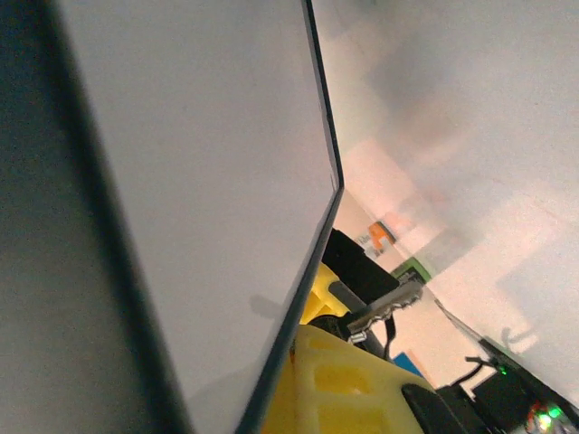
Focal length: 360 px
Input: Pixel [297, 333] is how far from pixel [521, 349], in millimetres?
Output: 392 millimetres
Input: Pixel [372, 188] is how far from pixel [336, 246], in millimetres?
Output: 300 millimetres
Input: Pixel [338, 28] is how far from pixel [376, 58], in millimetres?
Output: 34 millimetres
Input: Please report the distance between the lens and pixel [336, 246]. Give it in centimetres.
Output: 19.2 centimetres
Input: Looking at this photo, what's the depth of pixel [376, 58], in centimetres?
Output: 18.2 centimetres
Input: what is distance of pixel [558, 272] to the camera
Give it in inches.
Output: 6.8 inches
